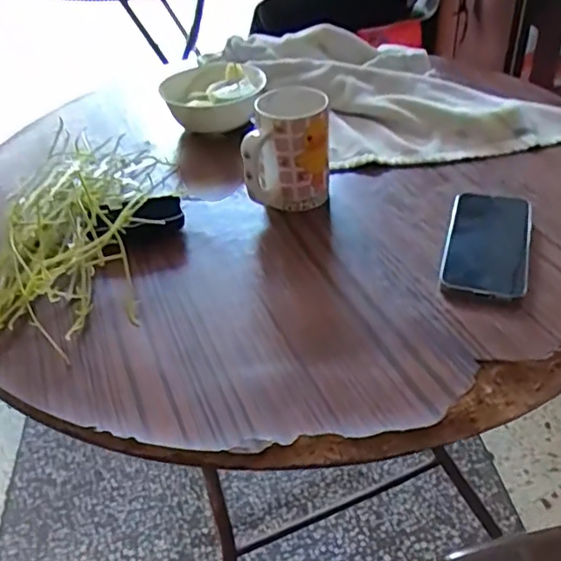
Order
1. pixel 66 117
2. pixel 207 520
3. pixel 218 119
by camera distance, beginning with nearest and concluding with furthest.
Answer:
pixel 218 119
pixel 66 117
pixel 207 520

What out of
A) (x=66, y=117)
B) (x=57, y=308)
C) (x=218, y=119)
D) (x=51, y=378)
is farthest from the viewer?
(x=66, y=117)

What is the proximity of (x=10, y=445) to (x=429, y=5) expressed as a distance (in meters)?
1.95

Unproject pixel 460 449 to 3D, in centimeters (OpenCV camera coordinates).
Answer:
(39.5, 37.0, 127.5)

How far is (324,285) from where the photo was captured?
58.3 centimetres

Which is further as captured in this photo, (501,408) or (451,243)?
(451,243)

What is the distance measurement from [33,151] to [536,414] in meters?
1.16

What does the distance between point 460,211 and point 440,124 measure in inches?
8.54

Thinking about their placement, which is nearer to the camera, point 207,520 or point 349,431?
point 349,431

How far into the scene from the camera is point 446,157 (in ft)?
2.49

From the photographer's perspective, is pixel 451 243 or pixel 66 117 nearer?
pixel 451 243

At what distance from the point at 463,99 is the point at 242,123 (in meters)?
0.32

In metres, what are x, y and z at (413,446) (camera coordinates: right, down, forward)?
(0.102, 0.127, 0.447)

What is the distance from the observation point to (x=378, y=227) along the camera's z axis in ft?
2.06

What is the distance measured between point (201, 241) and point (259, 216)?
0.240ft

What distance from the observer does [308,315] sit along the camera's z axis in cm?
54.7

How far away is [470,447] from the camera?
126.8cm

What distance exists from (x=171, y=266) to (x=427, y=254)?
269 millimetres

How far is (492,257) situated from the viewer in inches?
22.63

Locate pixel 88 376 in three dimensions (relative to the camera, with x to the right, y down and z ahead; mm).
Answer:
(-166, 83, 505)

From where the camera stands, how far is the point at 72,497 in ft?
4.10

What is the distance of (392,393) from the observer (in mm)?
471

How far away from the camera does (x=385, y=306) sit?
54.3 cm
